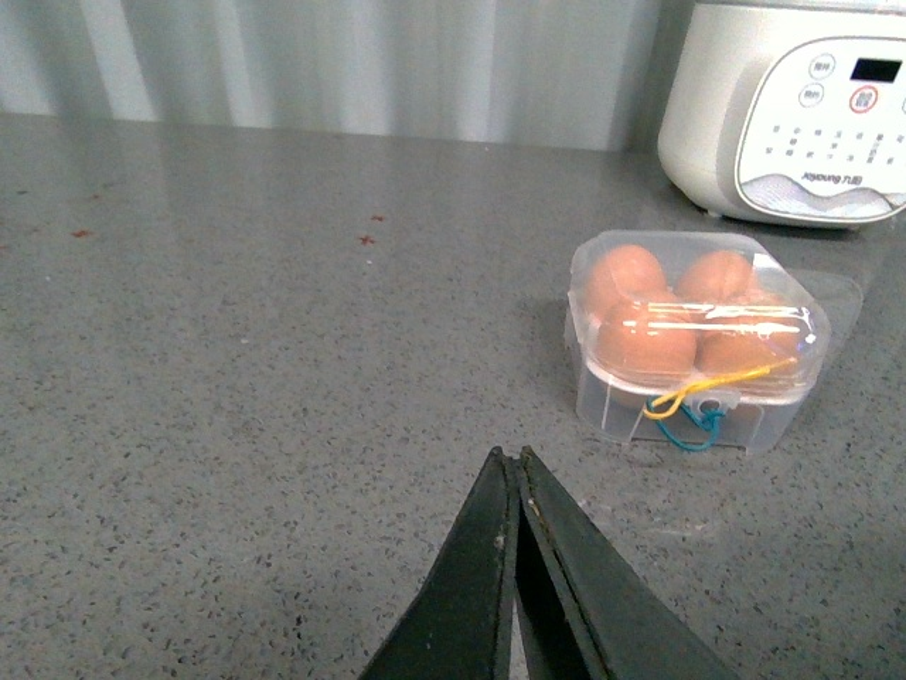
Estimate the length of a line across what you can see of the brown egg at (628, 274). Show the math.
Physical span ≈ 3.8 cm
Edges: (585, 294), (657, 261)
Span in the image = √((657 − 585)² + (294 − 261)²) = 79 px
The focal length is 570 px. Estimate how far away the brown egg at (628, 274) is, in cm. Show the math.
Distance from the camera = focal length × physical span / span in the image = 570 × 3.8 / 79 = 27.4 cm
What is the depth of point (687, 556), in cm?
20.1
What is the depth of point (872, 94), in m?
0.407
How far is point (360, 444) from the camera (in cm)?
23.9
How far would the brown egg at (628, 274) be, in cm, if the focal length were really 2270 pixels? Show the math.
Distance from the camera = focal length × physical span / span in the image = 2270 × 3.8 / 79 = 109.2 cm
